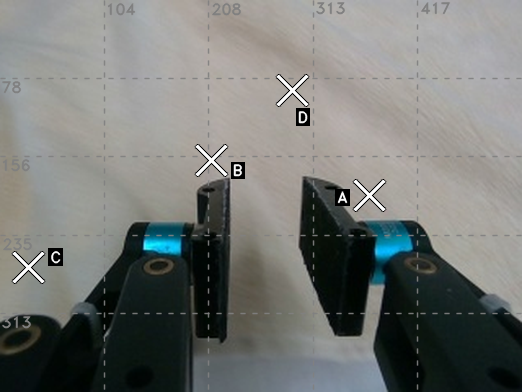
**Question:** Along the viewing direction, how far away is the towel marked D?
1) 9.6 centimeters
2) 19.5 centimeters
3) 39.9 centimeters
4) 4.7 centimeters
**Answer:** 2

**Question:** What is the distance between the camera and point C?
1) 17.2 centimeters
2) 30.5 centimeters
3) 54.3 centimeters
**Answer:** 1

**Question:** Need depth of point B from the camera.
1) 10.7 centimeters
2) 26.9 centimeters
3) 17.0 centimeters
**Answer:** 3

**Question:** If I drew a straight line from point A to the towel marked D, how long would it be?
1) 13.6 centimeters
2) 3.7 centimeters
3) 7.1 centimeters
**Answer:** 3

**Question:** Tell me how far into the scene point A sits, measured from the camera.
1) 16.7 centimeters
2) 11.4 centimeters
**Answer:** 1

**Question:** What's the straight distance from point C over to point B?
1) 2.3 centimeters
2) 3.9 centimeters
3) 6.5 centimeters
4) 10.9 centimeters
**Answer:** 4

